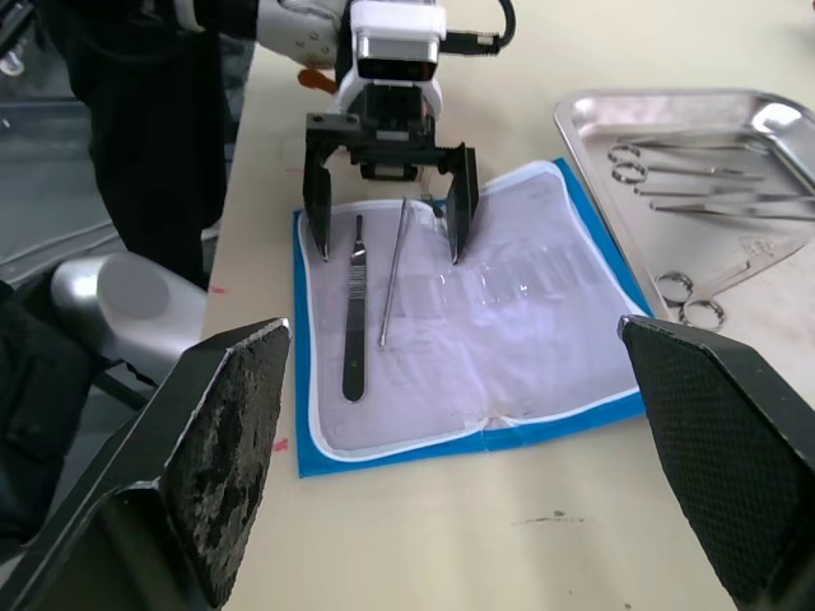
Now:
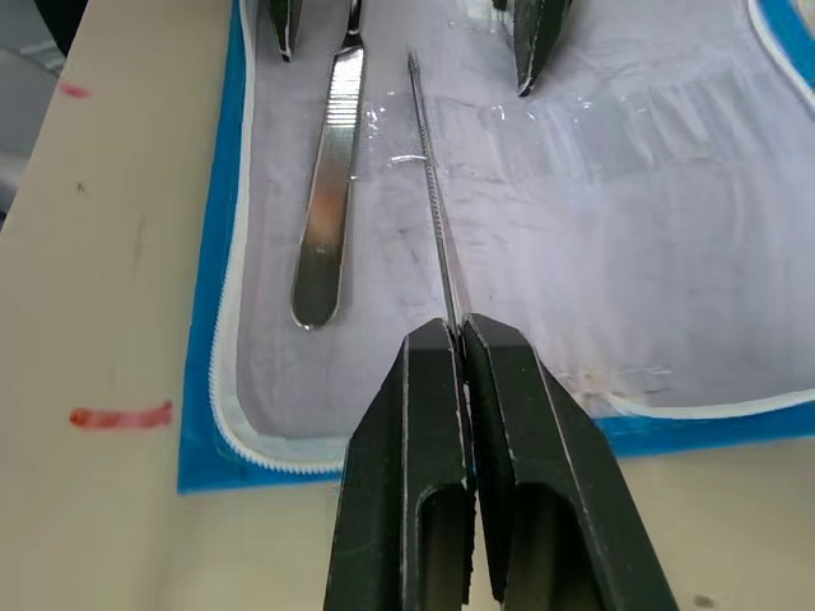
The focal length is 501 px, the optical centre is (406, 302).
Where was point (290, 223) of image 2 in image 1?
[337, 349]
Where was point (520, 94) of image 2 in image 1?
[452, 264]
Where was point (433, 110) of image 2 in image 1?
[405, 281]
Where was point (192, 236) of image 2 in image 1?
[287, 360]
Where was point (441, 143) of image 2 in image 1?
[408, 301]
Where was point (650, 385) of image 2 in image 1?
[521, 409]
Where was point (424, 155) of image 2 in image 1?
[400, 310]
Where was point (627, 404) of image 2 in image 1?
[513, 420]
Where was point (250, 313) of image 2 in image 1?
[322, 395]
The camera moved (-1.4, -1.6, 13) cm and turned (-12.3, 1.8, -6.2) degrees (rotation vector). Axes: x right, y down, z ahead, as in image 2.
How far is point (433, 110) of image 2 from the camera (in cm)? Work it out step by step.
In image 1: (405, 281)
Lens distortion: small
Corrected for the turn = (405, 281) rotated by (12.3, -1.8, 6.2) degrees = (397, 170)
Disparity in y = 170 - 110 = 60 px
Pixels from centre = 170 - 302 = -132 px
Depth = (focal length × move down - pixels from centre × move ahead) / disparity = (501 × (-1.6) - (-132) × 13) / 60 = (-801.6 - (-1716)) / 60 = 914.4 / 60 = 15.2 cm
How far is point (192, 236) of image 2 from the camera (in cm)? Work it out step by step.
In image 1: (287, 360)
Lens distortion: small
Corrected for the turn = (287, 360) rotated by (12.3, -1.8, 6.2) degrees = (270, 238)
Disparity in x = 270 - 192 = 78 px
Pixels from centre = 270 - 406 = -136 px
Depth = (focal length × move right - pixels from centre × move ahead) / disparity = (501 × (-1.4) - (-136) × 13) / 78 = (-701.4 - (-1768)) / 78 = 1066.6 / 78 = 13.7 cm
